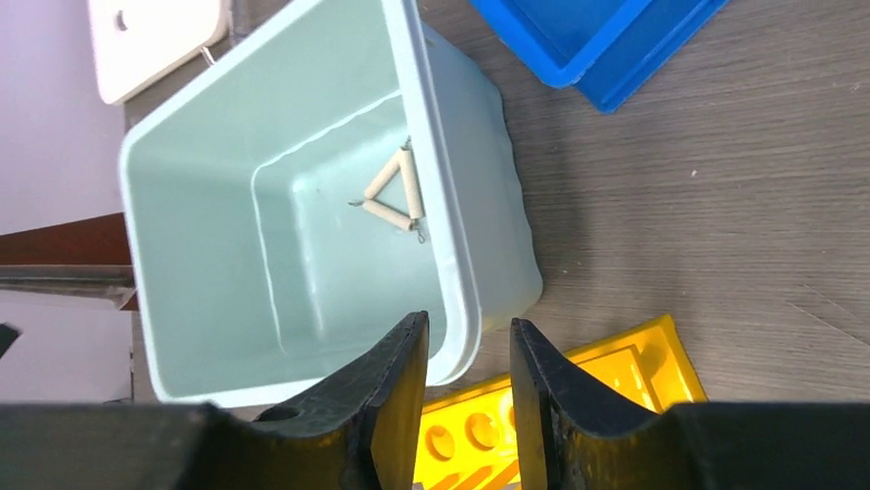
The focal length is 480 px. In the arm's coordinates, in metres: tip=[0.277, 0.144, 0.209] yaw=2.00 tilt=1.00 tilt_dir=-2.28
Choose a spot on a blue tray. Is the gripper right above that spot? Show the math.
Blue tray: at (592, 45)
Where the gripper would land: (632, 292)
Error right in the picture ≈ 0.004 m
Error up in the picture ≈ 0.126 m
Picture right, in the arm's axes = (cos(yaw), sin(yaw)) = (cos(2.00), sin(2.00)) = (-0.416, 0.909)
Picture up, in the arm's axes = (-sin(yaw), cos(yaw)) = (-0.909, -0.416)
Move = error right × picture right + error up × picture up = 0.004 × (-0.416, 0.909) + 0.126 × (-0.909, -0.416) = (-0.116, -0.049) m
New position = tip + move = (0.277, 0.144) + (-0.116, -0.049) = (0.161, 0.095) m
Distance to move = √((-0.116)² + (-0.049)²) = 0.126 m
Lined up (within 0.02 m)? 0.126 ≥ 0.02, so no
